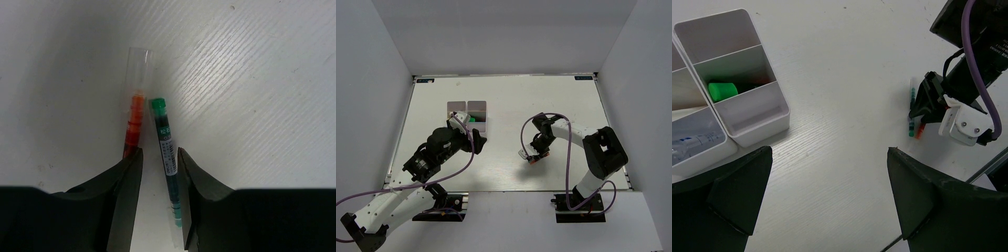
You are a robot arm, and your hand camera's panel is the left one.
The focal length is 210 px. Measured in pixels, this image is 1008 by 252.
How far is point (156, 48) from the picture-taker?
0.438ft

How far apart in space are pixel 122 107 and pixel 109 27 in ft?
0.171

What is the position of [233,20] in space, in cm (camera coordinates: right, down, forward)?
(4.2, -6.9, 13.0)

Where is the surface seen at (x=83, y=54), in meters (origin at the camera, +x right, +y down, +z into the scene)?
(-0.055, -0.048, 0.132)

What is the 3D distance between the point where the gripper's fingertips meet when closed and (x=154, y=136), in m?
0.013

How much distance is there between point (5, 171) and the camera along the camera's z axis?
159 mm

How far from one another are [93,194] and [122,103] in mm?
89

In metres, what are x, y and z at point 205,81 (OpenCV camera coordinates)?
(0.026, -0.033, 0.143)

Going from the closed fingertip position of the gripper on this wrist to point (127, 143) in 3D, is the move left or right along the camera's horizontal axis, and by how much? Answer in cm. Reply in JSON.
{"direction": "left", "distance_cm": 2.3}

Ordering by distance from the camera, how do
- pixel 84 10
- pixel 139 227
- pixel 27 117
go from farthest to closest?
pixel 139 227, pixel 27 117, pixel 84 10

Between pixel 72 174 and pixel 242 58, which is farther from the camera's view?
pixel 72 174

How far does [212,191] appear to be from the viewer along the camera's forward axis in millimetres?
74

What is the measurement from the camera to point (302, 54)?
0.140m

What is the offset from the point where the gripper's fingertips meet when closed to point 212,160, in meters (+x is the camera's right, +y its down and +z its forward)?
(0.042, 0.009, 0.017)

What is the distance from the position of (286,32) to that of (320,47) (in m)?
0.028

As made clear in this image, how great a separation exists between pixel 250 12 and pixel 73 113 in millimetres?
136

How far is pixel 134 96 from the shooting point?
141 millimetres

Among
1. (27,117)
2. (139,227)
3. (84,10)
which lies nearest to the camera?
(84,10)

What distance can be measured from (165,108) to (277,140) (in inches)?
3.74

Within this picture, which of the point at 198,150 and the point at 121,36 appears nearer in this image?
the point at 121,36

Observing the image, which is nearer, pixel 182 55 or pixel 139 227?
pixel 182 55

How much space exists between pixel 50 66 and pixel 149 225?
0.500 ft

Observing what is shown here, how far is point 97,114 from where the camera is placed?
14.7 centimetres

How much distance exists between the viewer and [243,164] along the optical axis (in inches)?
6.68

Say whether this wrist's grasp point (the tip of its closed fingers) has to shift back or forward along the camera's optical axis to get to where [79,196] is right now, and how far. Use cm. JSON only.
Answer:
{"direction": "back", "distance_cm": 8.9}

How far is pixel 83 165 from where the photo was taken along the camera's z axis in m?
0.161

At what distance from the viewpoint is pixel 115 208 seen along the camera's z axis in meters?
0.075
